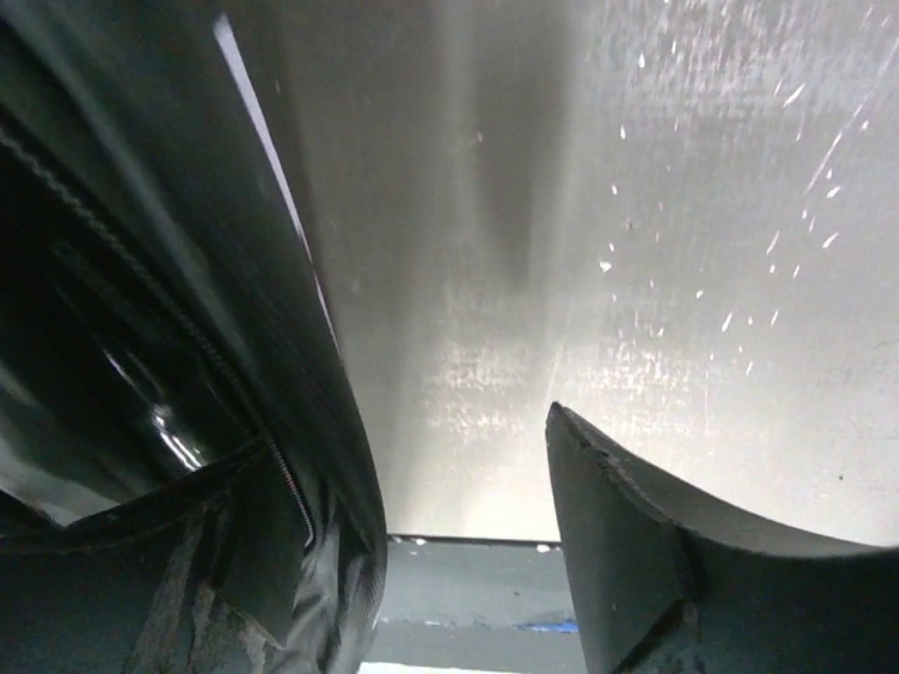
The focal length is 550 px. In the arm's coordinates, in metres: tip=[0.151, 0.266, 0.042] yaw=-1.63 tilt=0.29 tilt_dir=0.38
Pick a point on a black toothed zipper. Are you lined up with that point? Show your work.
Black toothed zipper: pixel (38, 169)
Spot straight below the gripper: (449, 345)
Gap right in the image: about -0.100 m
Gap up in the image: about 0.059 m
Image right, in the arm's axes = (cos(yaw), sin(yaw)) = (cos(-1.63), sin(-1.63)) = (-0.059, -0.998)
Image up, in the arm's axes = (-sin(yaw), cos(yaw)) = (0.998, -0.059)
Move = gap right * image right + gap up * image up = -0.100 * (-0.059, -0.998) + 0.059 * (0.998, -0.059) = (0.065, 0.096) m
New position = tip + move = (0.151, 0.266) + (0.065, 0.096) = (0.216, 0.362) m
Length of the move = sqrt(0.065^2 + 0.096^2) = 0.116 m
Lined up (within 0.02 m)? 0.116 >= 0.02, so no
